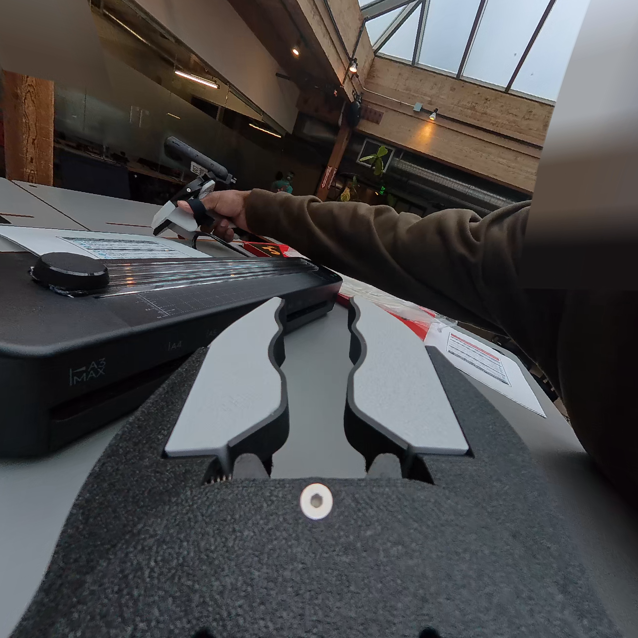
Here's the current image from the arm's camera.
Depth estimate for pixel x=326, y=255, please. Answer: Pixel x=326, y=255 sits about 0.463 m away.
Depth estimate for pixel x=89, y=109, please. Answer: Pixel x=89, y=109 sits about 3.045 m away.
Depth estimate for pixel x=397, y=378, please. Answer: Pixel x=397, y=378 sits about 0.080 m away.
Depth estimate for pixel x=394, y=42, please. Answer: Pixel x=394, y=42 sits about 4.777 m away.
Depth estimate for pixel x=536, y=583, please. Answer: Pixel x=536, y=583 sits about 0.040 m away.
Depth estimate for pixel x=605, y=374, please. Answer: Pixel x=605, y=374 sits about 0.235 m away.
